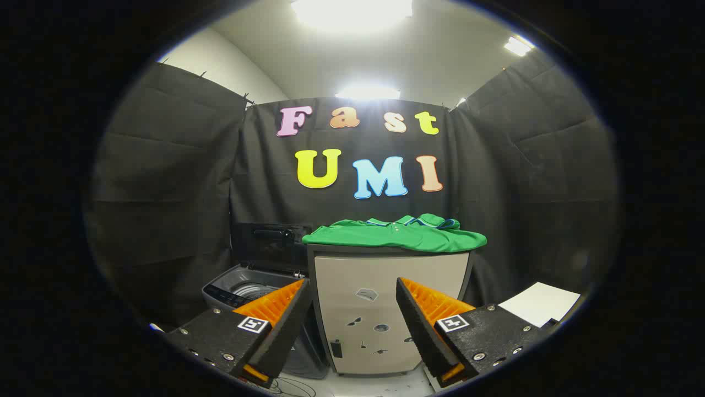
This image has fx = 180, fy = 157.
please estimate depth for the spot at column 281, row 81
Answer in centimeters.
212 centimeters
The grey top-loading washing machine @ column 242, row 289 — depth in centimeters?
60 centimeters
From this vantage point, how far off is the beige cabinet @ column 385, row 314 in centimeters?
39 centimeters
For the spot at column 310, row 230 and the green polo shirt @ column 396, row 234, which is farther from the camera?
the spot at column 310, row 230
How far does the spot at column 463, row 118 lie from the point of view of this shot in centimeters?
109 centimeters
What distance separates the spot at column 365, row 261 from the camera in centimeters?
38 centimeters
Which is the more distant of the spot at column 250, row 160 and the spot at column 326, row 256?
the spot at column 250, row 160
